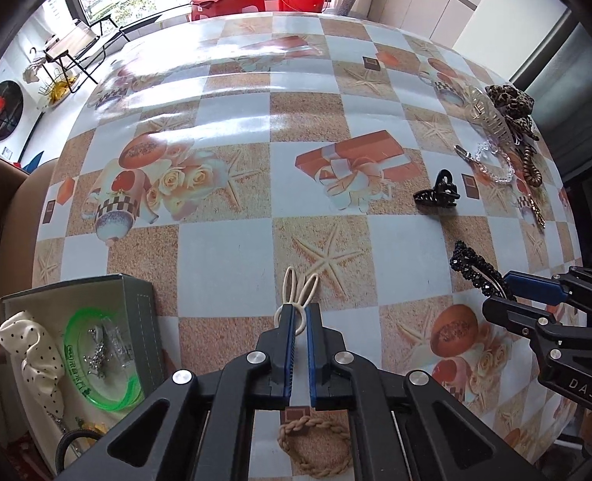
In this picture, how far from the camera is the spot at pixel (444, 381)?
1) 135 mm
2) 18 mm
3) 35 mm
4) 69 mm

1

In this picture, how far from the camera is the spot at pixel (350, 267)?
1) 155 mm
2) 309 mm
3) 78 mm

1

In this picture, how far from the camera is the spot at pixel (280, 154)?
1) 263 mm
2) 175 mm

2

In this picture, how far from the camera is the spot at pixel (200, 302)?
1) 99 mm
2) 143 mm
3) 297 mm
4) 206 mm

2

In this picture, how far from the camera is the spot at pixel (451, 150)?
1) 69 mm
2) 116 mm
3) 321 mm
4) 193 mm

4

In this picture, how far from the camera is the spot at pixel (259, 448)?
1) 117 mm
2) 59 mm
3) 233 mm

1

